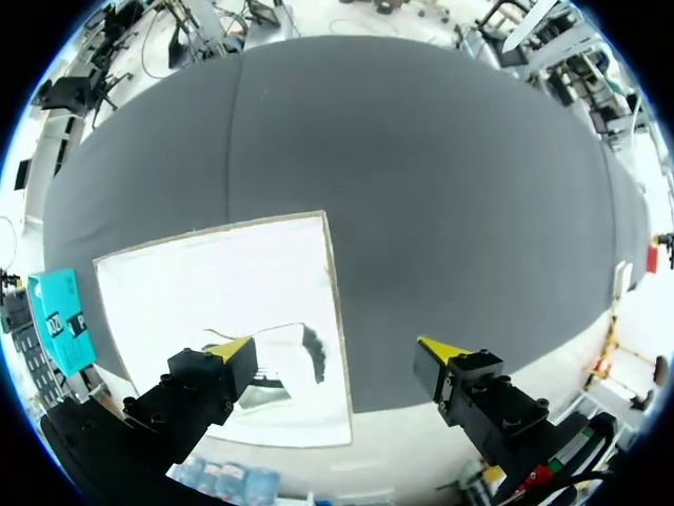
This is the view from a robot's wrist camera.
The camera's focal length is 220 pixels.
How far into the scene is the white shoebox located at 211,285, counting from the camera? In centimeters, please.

29.1 cm

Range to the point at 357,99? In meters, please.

0.270 m

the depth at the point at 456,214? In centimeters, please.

29.0 cm

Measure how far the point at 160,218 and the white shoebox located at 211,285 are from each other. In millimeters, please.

151 mm

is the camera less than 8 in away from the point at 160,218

no

